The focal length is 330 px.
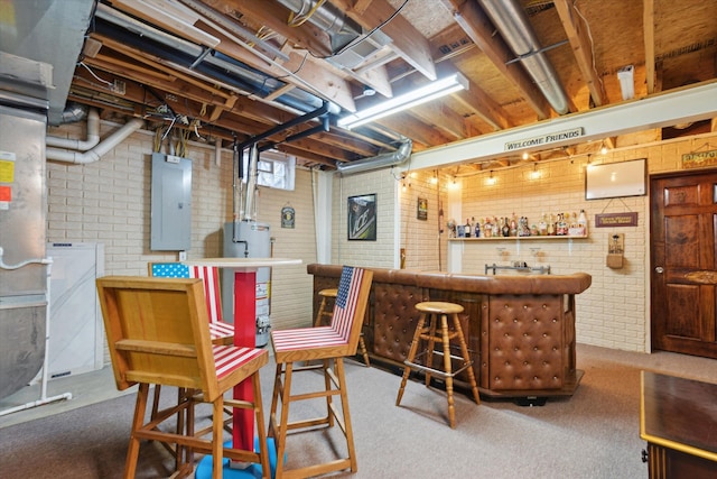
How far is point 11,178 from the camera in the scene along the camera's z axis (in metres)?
2.38

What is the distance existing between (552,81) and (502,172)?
2787 mm

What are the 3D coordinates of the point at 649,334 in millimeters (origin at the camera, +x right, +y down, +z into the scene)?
(3629, 1189, 4125)

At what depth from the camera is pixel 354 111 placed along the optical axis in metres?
3.34

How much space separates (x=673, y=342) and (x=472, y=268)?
264 cm

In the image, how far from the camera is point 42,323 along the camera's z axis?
248cm

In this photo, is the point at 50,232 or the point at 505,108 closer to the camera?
the point at 50,232

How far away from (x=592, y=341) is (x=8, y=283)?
619 centimetres

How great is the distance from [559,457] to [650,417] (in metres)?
0.90

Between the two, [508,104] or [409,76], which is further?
[508,104]

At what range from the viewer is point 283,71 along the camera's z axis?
8.26 feet

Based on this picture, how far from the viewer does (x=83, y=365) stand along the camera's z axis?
3410mm

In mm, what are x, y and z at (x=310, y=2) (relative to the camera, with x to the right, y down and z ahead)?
(-263, -1305, 1824)

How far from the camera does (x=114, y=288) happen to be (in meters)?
1.33

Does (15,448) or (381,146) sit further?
(381,146)

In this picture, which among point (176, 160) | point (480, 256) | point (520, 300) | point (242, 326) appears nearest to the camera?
point (242, 326)

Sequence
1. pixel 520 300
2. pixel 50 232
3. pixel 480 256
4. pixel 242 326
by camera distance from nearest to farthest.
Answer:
pixel 242 326, pixel 520 300, pixel 50 232, pixel 480 256

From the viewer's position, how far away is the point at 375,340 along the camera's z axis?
138 inches

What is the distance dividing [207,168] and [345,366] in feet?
10.1

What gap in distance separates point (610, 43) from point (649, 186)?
7.76ft

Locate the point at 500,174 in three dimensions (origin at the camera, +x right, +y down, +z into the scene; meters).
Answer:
(2.36, -1.08, 5.49)

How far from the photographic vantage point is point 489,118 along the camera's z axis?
11.9 feet

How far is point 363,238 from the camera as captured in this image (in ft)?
17.4
